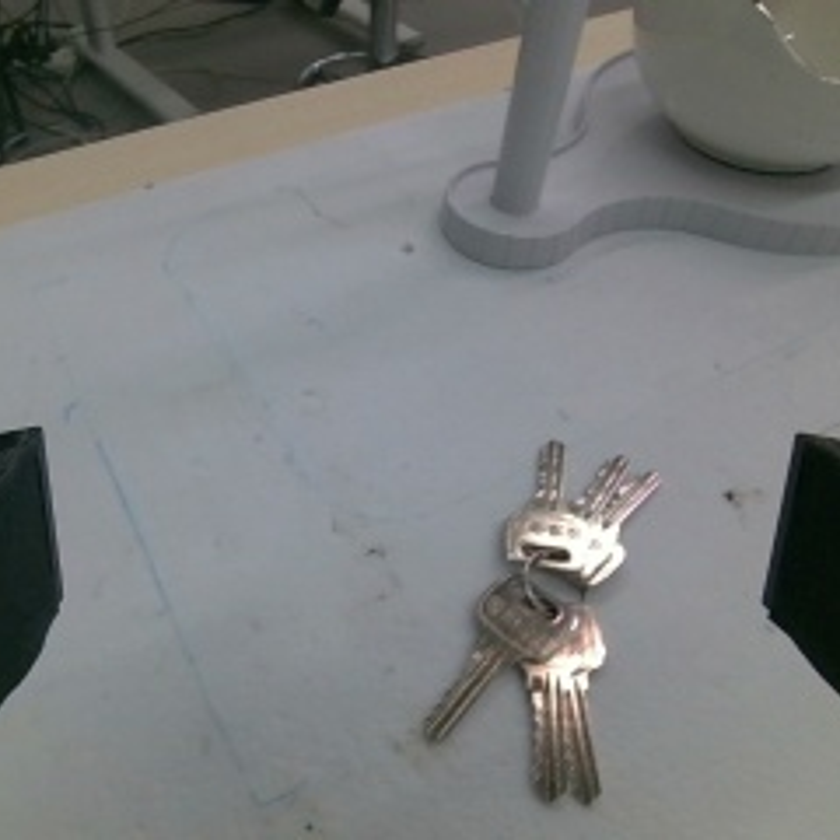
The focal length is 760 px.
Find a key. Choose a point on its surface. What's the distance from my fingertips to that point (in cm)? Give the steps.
Where the fingertips would meet: pixel (401, 470), depth ≈ 11.4 cm
Key: pixel (519, 614), depth ≈ 21.0 cm
Ahead = object depth - fingertip depth = 21.0 - 11.4 = 9.6 cm
Right of the fingertips ≈ 4.1 cm
Down from the fingertips ≈ 4.6 cm
Straight-line distance = sqrt(ahead^2 + right^2 + down^2) = sqrt(9.6^2 + 4.1^2 + 4.6^2) = 11.4 cm
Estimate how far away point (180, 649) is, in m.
0.205
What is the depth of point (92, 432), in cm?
25.3
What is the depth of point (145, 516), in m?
0.232
